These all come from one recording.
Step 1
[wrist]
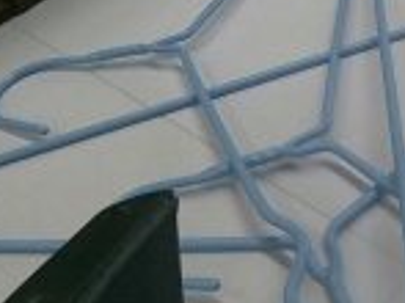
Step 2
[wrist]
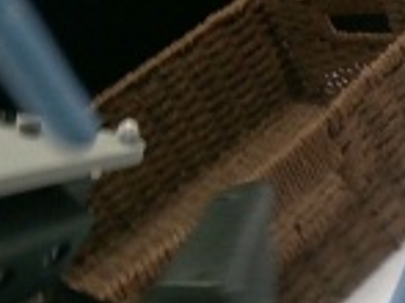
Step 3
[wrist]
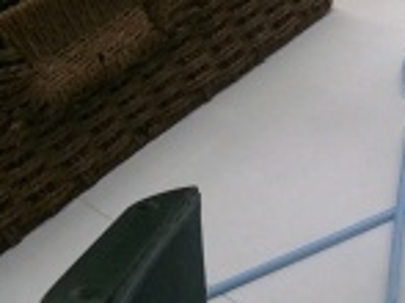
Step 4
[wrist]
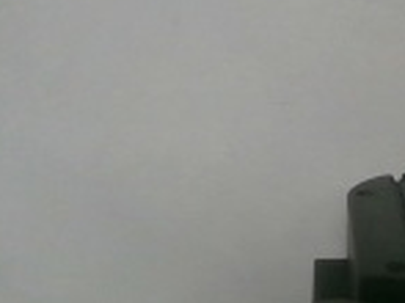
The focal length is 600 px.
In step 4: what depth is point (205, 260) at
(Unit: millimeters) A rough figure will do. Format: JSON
{"answer_mm": 123}

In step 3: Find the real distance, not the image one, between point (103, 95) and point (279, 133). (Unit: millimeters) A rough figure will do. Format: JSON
{"answer_mm": 108}

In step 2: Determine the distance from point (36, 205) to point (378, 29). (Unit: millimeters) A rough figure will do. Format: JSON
{"answer_mm": 432}

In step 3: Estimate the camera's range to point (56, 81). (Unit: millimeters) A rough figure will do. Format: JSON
{"answer_mm": 362}

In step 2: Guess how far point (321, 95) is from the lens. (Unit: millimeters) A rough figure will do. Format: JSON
{"answer_mm": 573}

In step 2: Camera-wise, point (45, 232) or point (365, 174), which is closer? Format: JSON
{"answer": "point (45, 232)"}

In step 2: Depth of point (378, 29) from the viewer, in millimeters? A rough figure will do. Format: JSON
{"answer_mm": 518}

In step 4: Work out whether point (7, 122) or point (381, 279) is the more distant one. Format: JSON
{"answer": "point (7, 122)"}

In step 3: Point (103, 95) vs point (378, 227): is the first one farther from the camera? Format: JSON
{"answer": true}

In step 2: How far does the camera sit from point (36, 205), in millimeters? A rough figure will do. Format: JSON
{"answer_mm": 150}

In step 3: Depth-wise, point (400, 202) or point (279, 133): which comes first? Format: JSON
{"answer": "point (400, 202)"}

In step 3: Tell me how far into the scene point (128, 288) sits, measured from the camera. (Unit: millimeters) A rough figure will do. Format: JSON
{"answer_mm": 74}

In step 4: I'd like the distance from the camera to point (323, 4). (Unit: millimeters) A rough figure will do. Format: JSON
{"answer_mm": 129}

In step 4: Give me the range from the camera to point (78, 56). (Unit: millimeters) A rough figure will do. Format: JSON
{"answer_mm": 156}

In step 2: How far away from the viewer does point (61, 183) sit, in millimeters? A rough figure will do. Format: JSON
{"answer_mm": 158}

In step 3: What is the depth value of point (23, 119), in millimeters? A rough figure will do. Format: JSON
{"answer_mm": 362}

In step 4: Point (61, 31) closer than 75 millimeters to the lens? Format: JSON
{"answer": false}

